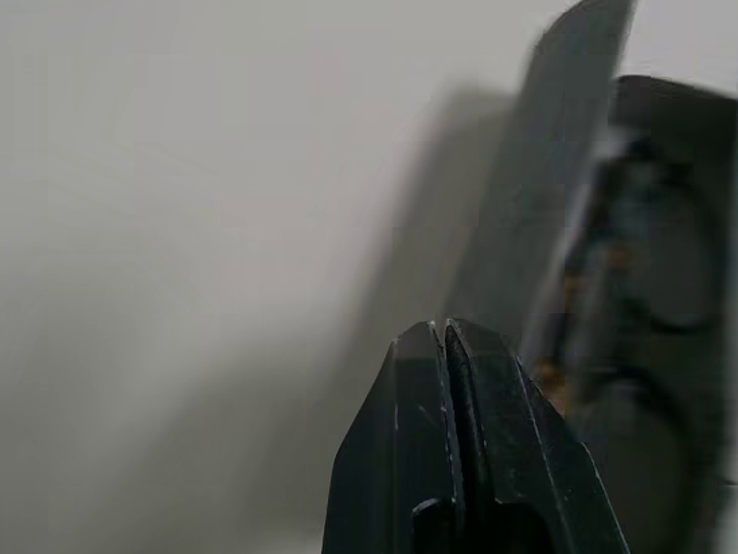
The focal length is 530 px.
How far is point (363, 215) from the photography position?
16.2 cm

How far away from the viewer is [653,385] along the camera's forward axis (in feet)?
0.39

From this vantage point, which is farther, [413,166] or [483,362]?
[413,166]

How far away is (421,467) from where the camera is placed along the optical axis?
59 millimetres

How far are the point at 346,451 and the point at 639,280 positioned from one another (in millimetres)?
98

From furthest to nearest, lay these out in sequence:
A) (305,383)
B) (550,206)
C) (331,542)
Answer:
(305,383) > (550,206) > (331,542)

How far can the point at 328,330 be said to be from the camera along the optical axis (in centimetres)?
14.9

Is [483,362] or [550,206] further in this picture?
[550,206]

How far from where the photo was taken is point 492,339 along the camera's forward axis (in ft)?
0.26

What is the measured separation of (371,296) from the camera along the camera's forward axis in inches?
6.02

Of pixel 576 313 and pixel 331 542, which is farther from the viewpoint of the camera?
pixel 576 313

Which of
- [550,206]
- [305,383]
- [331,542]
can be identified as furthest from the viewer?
[305,383]

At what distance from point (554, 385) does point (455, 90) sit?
0.333ft

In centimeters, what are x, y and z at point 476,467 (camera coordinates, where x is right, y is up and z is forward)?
(1.2, -2.2, 6.0)

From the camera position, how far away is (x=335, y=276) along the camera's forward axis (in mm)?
156

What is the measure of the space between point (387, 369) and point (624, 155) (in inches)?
4.16

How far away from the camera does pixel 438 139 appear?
0.17 meters

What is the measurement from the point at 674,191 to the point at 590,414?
0.208 ft

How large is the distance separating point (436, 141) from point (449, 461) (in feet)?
0.42

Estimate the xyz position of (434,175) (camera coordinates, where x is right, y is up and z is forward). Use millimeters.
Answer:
(20, 32, 165)

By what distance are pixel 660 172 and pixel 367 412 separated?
4.52 inches

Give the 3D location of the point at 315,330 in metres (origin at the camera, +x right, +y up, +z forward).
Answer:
(-0.015, -0.015, 0.149)

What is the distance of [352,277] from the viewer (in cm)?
15.5
